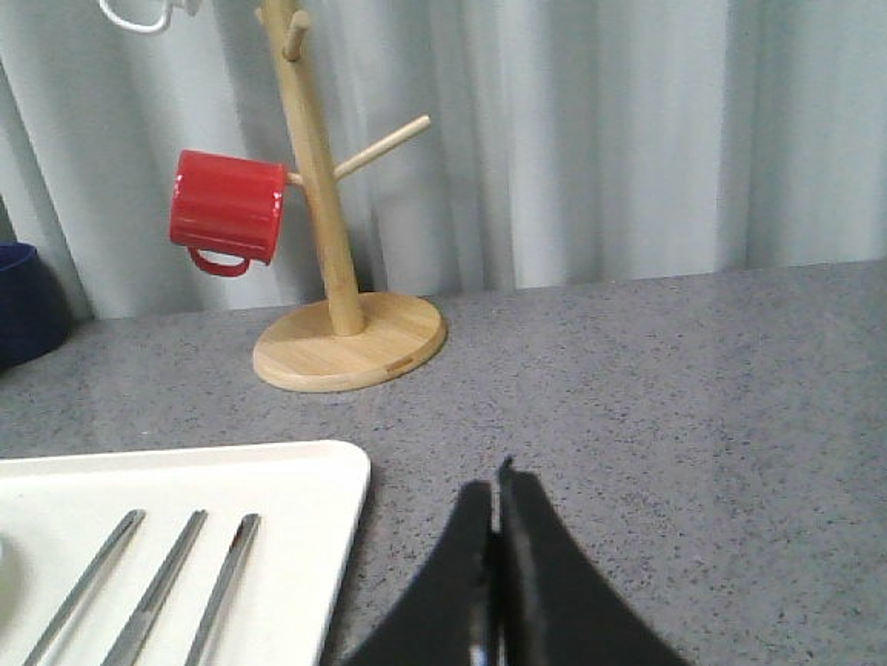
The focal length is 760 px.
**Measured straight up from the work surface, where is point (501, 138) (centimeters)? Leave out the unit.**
12.8

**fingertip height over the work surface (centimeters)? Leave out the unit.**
19.0

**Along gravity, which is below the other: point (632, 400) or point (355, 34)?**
point (632, 400)

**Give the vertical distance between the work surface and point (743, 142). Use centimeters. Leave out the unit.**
10.9

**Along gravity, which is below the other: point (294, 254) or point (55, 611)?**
point (55, 611)

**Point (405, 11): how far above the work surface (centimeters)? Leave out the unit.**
22.9

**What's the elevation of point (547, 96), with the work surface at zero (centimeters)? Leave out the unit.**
16.0

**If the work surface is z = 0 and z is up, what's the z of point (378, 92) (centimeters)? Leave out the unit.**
17.3

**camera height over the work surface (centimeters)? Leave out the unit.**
27.2

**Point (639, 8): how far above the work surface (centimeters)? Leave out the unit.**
21.6

